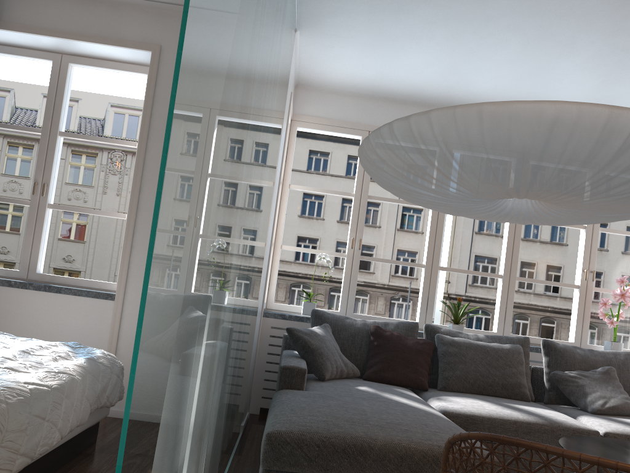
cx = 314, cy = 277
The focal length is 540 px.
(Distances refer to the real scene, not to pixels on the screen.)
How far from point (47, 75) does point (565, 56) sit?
32984 mm

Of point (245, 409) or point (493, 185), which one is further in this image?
point (245, 409)

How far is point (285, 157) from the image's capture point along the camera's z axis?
4.64 m

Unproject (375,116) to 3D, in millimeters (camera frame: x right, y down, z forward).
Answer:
(530, -1404, 4757)

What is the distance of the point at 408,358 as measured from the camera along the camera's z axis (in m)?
3.82

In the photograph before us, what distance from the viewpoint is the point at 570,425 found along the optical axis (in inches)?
126

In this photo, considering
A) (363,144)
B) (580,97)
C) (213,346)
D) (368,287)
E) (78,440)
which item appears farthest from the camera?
(368,287)

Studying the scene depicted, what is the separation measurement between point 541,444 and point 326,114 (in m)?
4.12

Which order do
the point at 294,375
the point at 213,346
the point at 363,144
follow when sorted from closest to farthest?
the point at 213,346 < the point at 363,144 < the point at 294,375

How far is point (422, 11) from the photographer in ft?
11.0

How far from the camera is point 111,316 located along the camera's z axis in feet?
12.0

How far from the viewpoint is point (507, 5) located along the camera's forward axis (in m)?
3.18

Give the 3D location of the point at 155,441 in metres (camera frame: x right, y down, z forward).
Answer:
(-0.31, 0.32, 1.04)

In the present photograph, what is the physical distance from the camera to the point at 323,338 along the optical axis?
368cm

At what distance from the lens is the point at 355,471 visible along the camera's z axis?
2129 mm

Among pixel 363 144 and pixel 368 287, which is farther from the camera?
pixel 368 287

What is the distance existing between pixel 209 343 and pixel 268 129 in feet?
4.55

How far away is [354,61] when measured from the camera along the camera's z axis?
13.6 feet

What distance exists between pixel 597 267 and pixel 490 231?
32.7 ft

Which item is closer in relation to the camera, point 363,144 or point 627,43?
point 363,144

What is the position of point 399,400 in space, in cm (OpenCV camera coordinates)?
(48, 70, 311)

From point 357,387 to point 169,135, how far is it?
8.88ft

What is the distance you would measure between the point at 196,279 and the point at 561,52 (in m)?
3.39
